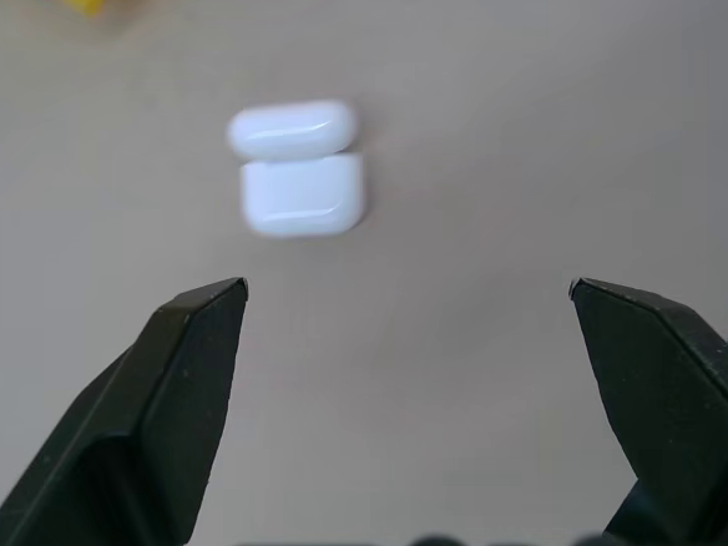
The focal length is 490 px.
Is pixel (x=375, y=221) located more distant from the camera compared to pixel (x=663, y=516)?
Yes
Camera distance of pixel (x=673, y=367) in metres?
Roughly 0.071 m
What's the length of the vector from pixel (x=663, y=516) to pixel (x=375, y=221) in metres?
Roughly 0.138 m
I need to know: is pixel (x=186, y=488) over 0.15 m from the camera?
No
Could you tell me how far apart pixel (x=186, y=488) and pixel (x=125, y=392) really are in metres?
Roughly 0.017 m
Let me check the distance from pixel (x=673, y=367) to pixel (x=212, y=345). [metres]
Roughly 0.070 m
